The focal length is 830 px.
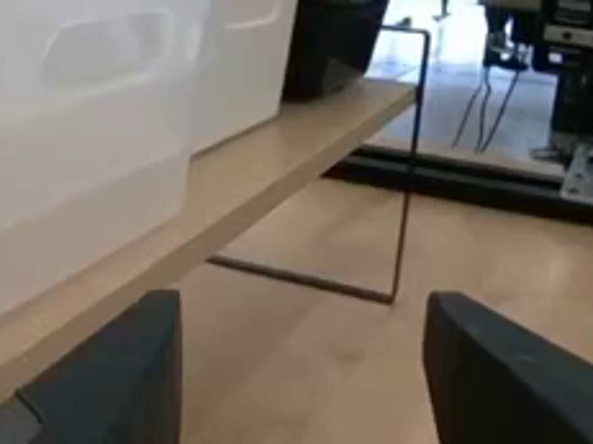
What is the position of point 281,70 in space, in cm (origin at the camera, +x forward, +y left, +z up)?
(39.3, 0.8, 7.2)

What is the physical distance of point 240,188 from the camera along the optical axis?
12.18 inches

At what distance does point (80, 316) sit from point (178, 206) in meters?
0.075

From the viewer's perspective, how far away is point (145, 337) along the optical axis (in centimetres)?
8.9

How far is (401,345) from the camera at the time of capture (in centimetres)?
51.0

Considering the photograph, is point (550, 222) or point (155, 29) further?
point (550, 222)

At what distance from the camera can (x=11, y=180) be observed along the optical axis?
0.632 ft

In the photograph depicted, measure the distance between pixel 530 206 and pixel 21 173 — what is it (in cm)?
61.6

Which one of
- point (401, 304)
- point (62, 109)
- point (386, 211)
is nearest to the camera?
point (62, 109)

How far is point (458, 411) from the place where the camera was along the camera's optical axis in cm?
9.5

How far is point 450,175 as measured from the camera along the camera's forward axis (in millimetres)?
778

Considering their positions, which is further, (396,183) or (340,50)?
(396,183)

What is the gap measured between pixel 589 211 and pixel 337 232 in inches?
8.86

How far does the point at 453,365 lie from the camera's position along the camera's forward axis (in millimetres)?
96

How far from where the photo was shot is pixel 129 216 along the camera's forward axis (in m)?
0.251

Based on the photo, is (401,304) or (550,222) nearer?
(401,304)

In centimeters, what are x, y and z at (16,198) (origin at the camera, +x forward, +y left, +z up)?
(19.7, 6.8, 0.6)

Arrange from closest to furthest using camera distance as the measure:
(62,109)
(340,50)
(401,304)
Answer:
(62,109) < (340,50) < (401,304)

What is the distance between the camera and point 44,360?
0.650 feet

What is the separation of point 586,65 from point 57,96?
0.472 m

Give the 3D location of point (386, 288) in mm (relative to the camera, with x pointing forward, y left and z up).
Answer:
(582, -60, -46)

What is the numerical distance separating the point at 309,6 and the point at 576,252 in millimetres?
358

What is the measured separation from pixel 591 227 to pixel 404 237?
0.569 ft
